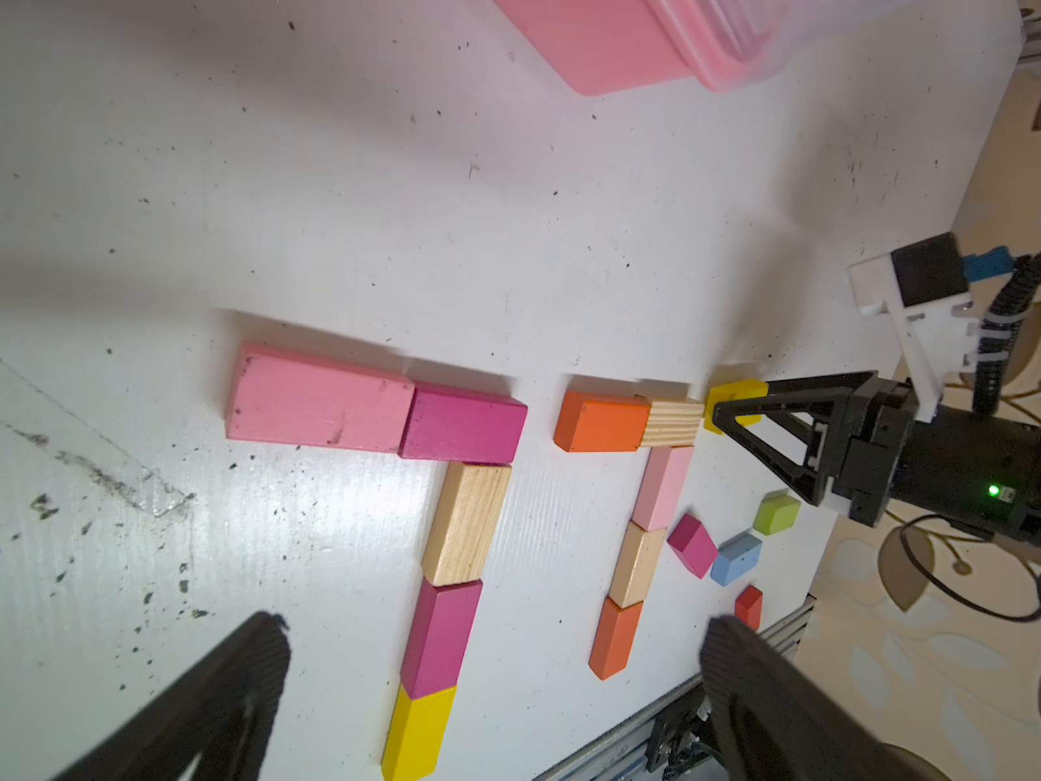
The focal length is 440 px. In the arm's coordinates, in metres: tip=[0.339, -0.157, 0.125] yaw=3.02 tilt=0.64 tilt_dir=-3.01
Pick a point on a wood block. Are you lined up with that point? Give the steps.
Wood block: at (475, 486)
Spot straight below the gripper: (343, 450)
Offset right in the image ≈ 0.054 m
Offset up in the image ≈ -0.028 m
Image right, in the arm's axes = (cos(yaw), sin(yaw)) = (cos(3.02), sin(3.02)) = (-0.993, 0.121)
Image up, in the arm's axes = (-sin(yaw), cos(yaw)) = (-0.121, -0.993)
Move = offset right × image right + offset up × image up = 0.054 × (-0.993, 0.121) + (-0.028) × (-0.121, -0.993) = (-0.050, 0.034) m
New position = tip + move = (0.339, -0.157) + (-0.050, 0.034) = (0.289, -0.123) m
Distance to move = √((-0.050)² + 0.034²) = 0.060 m
Lined up (within 0.02 m)? 0.060 ≥ 0.02, so no
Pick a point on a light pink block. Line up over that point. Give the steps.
Light pink block: at (666, 473)
Spot straight below the gripper: (343, 450)
Offset right in the image ≈ 0.205 m
Offset up in the image ≈ -0.068 m
Image right, in the arm's axes = (cos(yaw), sin(yaw)) = (cos(3.02), sin(3.02)) = (-0.993, 0.121)
Image up, in the arm's axes = (-sin(yaw), cos(yaw)) = (-0.121, -0.993)
Move = offset right × image right + offset up × image up = 0.205 × (-0.993, 0.121) + (-0.068) × (-0.121, -0.993) = (-0.195, 0.092) m
New position = tip + move = (0.339, -0.157) + (-0.195, 0.092) = (0.144, -0.065) m
Distance to move = √((-0.195)² + 0.092²) = 0.216 m
Lined up before moving (within 0.02 m)? 0.216 ≥ 0.02, so no
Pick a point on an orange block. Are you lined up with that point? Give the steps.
Orange block: at (601, 424)
Spot straight below the gripper: (343, 450)
Offset right in the image ≈ 0.135 m
Offset up in the image ≈ -0.017 m (measured in the arm's xy plane; from this camera angle, the point appears above the landing spot)
Image right, in the arm's axes = (cos(yaw), sin(yaw)) = (cos(3.02), sin(3.02)) = (-0.993, 0.121)
Image up, in the arm's axes = (-sin(yaw), cos(yaw)) = (-0.121, -0.993)
Move = offset right × image right + offset up × image up = 0.135 × (-0.993, 0.121) + (-0.017) × (-0.121, -0.993) = (-0.132, 0.033) m
New position = tip + move = (0.339, -0.157) + (-0.132, 0.033) = (0.207, -0.124) m
Distance to move = √((-0.132)² + 0.033²) = 0.136 m
Lined up (within 0.02 m)? 0.136 ≥ 0.02, so no
